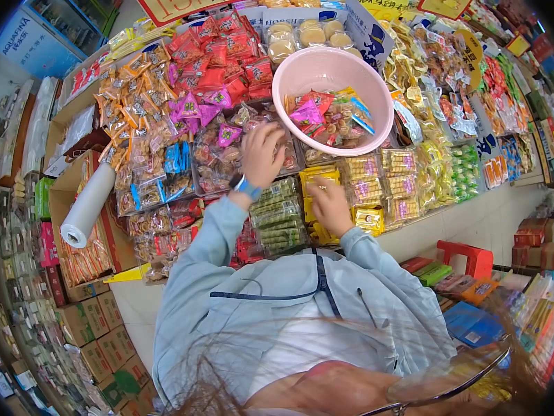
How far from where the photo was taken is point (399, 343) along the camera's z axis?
180mm

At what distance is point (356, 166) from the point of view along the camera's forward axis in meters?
0.530

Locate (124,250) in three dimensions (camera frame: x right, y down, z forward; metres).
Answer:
(-0.534, 0.147, 0.603)

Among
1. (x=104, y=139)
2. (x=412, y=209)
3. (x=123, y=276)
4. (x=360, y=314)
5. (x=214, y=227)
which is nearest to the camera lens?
(x=360, y=314)

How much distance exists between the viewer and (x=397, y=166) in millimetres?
516

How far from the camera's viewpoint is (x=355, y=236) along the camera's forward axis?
46.4cm

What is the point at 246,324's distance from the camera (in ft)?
0.703

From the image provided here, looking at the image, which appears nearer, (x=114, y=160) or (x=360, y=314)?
(x=360, y=314)

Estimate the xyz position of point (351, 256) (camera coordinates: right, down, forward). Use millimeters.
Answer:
(169, 110, 458)

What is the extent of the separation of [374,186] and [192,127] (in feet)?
1.758

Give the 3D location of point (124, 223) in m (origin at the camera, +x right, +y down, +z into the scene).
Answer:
(-0.563, 0.054, 0.645)

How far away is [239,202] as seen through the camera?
42.7cm

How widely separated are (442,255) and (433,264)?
0.982ft

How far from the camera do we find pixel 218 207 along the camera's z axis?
16.37 inches

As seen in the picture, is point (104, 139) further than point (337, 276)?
Yes

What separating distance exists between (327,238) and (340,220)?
112 mm

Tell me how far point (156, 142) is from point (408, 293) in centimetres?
67.1

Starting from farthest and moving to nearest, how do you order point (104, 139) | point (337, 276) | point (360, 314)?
point (104, 139), point (337, 276), point (360, 314)

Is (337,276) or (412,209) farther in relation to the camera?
(412,209)

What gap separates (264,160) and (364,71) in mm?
400

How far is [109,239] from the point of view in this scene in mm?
545

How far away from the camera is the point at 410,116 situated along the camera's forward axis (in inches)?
21.62

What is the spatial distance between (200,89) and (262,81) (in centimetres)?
17.8
